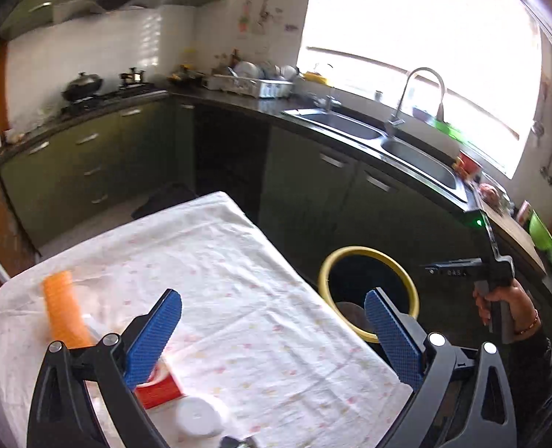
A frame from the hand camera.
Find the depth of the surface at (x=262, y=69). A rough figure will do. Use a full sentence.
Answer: The z-distance from the camera to the surface at (x=262, y=69) is 127 cm.
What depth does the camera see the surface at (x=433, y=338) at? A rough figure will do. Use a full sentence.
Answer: The distance from the camera to the surface at (x=433, y=338) is 6 cm.
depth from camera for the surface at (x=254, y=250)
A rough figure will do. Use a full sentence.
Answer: From the viewpoint of this photo, the surface at (x=254, y=250) is 40 cm away.
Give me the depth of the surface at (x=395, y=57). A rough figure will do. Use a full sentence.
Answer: Along the camera's viewing axis, the surface at (x=395, y=57) is 83 cm out.
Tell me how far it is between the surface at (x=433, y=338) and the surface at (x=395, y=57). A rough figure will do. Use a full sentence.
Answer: A straight line from the surface at (x=433, y=338) to the surface at (x=395, y=57) would be 134 cm long.
